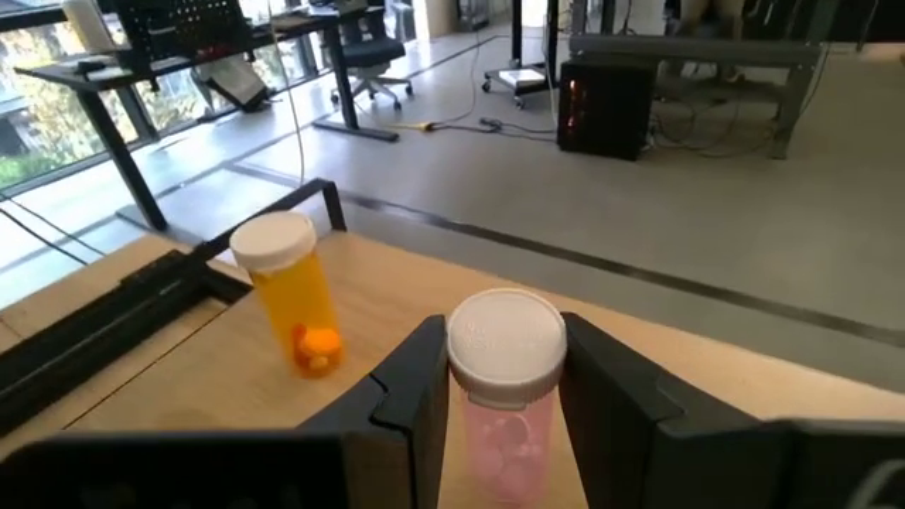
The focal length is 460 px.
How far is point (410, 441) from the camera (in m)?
0.06
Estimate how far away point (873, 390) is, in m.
0.15
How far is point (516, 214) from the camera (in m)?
2.15
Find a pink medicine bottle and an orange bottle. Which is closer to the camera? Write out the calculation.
Pink medicine bottle: pixel (505, 389), depth ~ 8.7 cm
Orange bottle: pixel (293, 300), depth ~ 16.0 cm
Comparison: 8.7 < 16.0
Closer: pink medicine bottle
